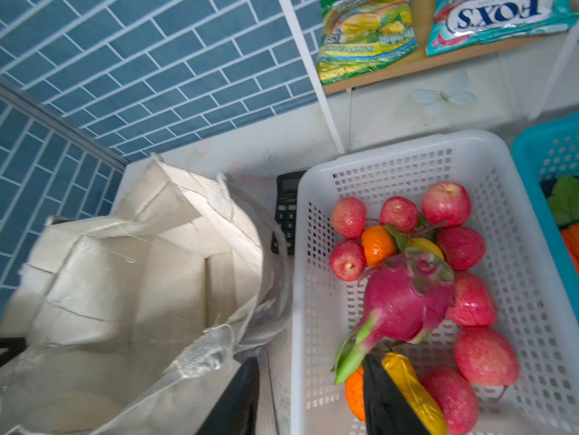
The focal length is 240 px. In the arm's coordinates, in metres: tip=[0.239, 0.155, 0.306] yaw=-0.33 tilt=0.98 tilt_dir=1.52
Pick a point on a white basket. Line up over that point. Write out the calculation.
White basket: at (397, 150)
Going straight down, the gripper lands at: (383, 359)
Error right in the picture ≈ 0.063 m
Error up in the picture ≈ 0.242 m
Picture right, in the arm's axes = (cos(yaw), sin(yaw)) = (cos(-0.33), sin(-0.33)) = (0.946, -0.324)
Picture up, in the arm's axes = (-sin(yaw), cos(yaw)) = (0.324, 0.946)
Move = error right · picture right + error up · picture up = 0.063 · (0.946, -0.324) + 0.242 · (0.324, 0.946) = (0.138, 0.209) m
New position = tip + move = (0.239, 0.155) + (0.138, 0.209) = (0.377, 0.364) m
Length of the move = √(0.138² + 0.209²) = 0.250 m
Lined up before moving (within 0.02 m)? 0.250 ≥ 0.02, so no
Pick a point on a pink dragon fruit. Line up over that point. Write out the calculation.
Pink dragon fruit: at (404, 297)
Going straight down, the gripper lands at: (383, 359)
Error right in the picture ≈ 0.040 m
Error up in the picture ≈ 0.056 m
Picture right, in the arm's axes = (cos(yaw), sin(yaw)) = (cos(-0.33), sin(-0.33)) = (0.946, -0.324)
Picture up, in the arm's axes = (-sin(yaw), cos(yaw)) = (0.324, 0.946)
Move = error right · picture right + error up · picture up = 0.040 · (0.946, -0.324) + 0.056 · (0.324, 0.946) = (0.056, 0.040) m
New position = tip + move = (0.239, 0.155) + (0.056, 0.040) = (0.295, 0.195) m
Length of the move = √(0.056² + 0.040²) = 0.069 m
Lined up before moving (within 0.02 m)? 0.069 ≥ 0.02, so no
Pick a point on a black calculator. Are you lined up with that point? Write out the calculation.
Black calculator: at (286, 211)
Going straight down, the gripper lands at: (383, 359)
Error right in the picture ≈ -0.145 m
Error up in the picture ≈ 0.237 m
Picture right, in the arm's axes = (cos(yaw), sin(yaw)) = (cos(-0.33), sin(-0.33)) = (0.946, -0.324)
Picture up, in the arm's axes = (-sin(yaw), cos(yaw)) = (0.324, 0.946)
Move = error right · picture right + error up · picture up = -0.145 · (0.946, -0.324) + 0.237 · (0.324, 0.946) = (-0.060, 0.271) m
New position = tip + move = (0.239, 0.155) + (-0.060, 0.271) = (0.179, 0.426) m
Length of the move = √((-0.060)² + 0.271²) = 0.278 m
Lined up (within 0.02 m)? 0.278 ≥ 0.02, so no
